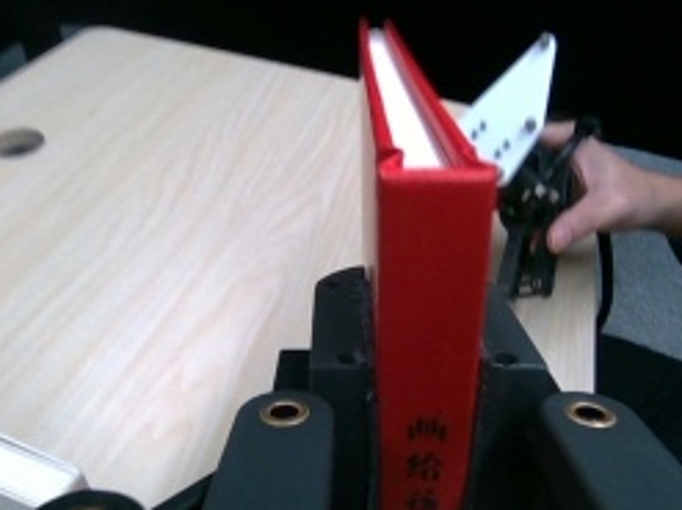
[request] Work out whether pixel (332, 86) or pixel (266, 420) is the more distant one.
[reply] Pixel (332, 86)
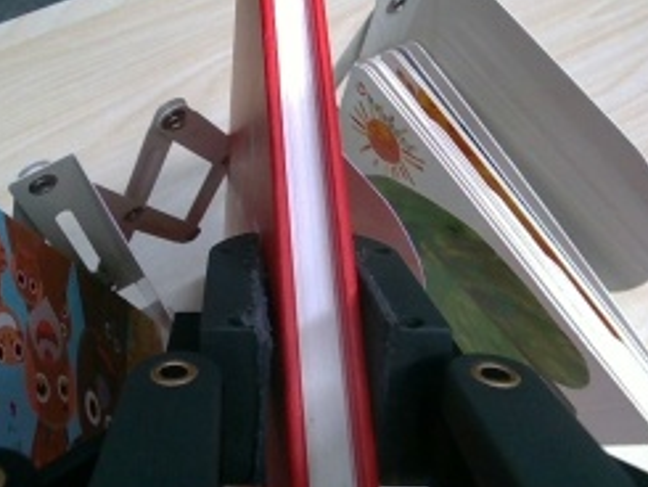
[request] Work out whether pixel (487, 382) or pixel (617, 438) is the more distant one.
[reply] Pixel (617, 438)
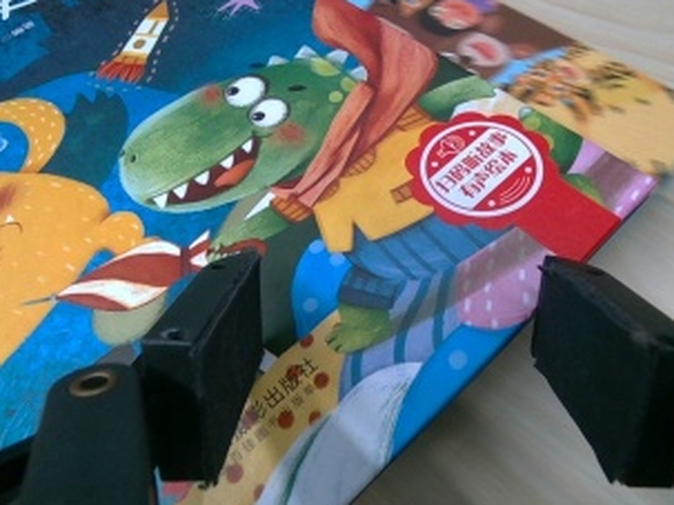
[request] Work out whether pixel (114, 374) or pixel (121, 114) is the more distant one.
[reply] Pixel (121, 114)
